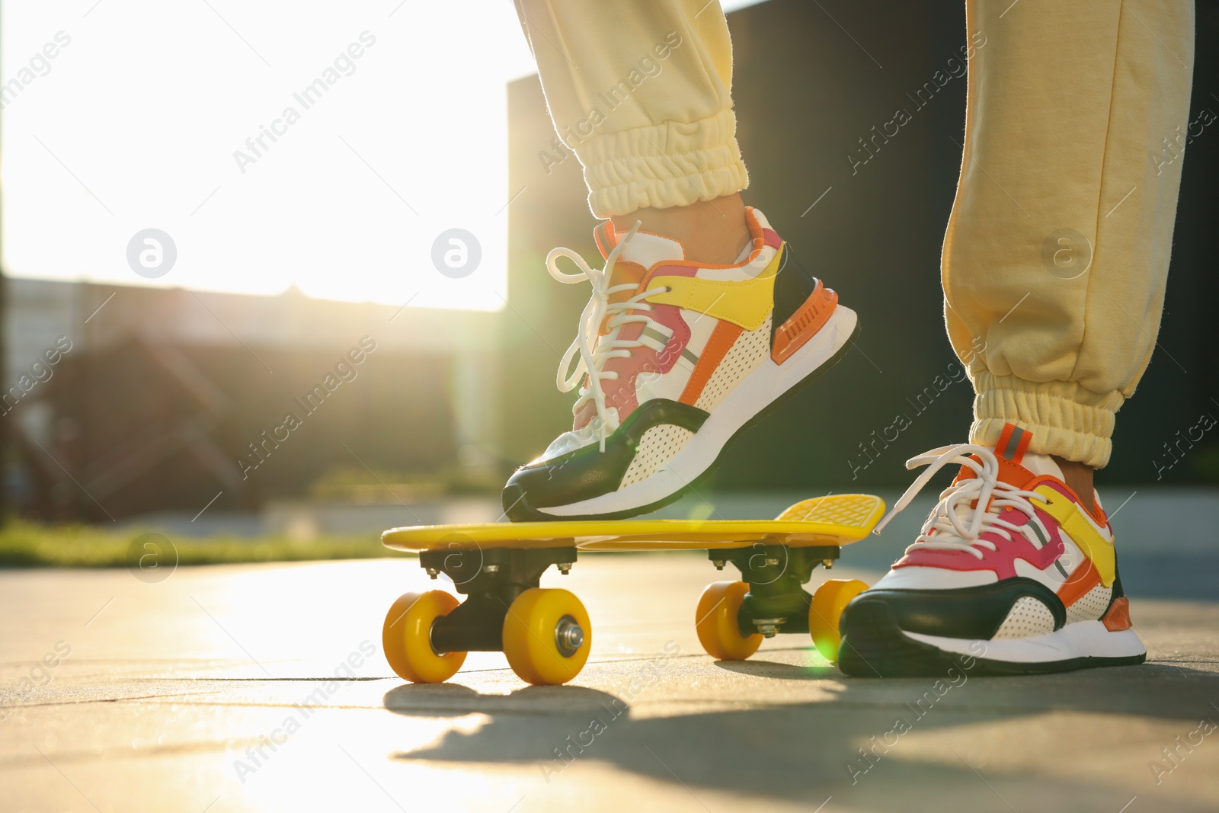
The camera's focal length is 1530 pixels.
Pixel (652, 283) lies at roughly 1079 millimetres from the camera.
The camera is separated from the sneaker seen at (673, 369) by 1079 millimetres.
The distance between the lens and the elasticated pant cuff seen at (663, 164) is 1073 millimetres.
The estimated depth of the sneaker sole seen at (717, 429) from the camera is 1105 millimetres.
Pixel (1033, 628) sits 966 millimetres from the camera.
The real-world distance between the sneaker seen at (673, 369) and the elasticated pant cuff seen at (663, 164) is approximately 144 millimetres.
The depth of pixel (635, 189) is 1079 millimetres.
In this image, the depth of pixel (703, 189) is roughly 1083 millimetres.
